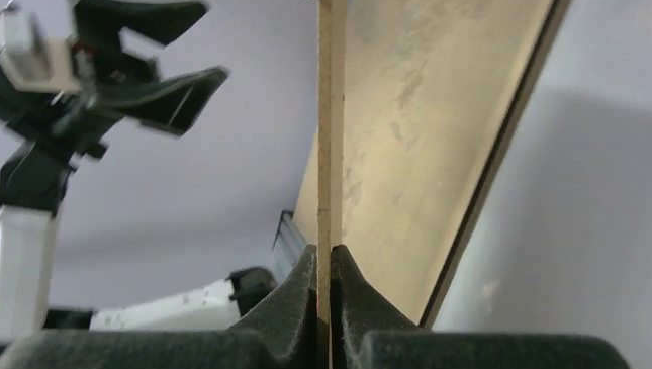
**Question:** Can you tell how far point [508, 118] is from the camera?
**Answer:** 0.401 metres

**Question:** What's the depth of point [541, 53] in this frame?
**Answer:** 0.378 metres

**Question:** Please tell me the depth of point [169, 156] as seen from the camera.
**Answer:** 0.824 metres

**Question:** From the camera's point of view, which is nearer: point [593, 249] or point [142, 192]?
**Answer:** point [593, 249]

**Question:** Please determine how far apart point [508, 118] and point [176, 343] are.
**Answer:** 0.415 metres

